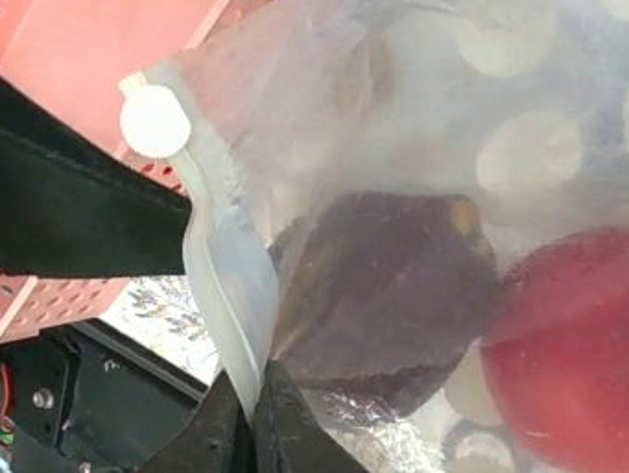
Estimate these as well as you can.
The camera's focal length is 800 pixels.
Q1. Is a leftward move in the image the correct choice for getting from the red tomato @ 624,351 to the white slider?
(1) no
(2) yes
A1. 2

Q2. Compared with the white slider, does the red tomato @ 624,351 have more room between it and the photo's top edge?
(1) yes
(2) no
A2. 1

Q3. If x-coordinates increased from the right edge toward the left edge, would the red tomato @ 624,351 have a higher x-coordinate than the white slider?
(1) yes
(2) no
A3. 2

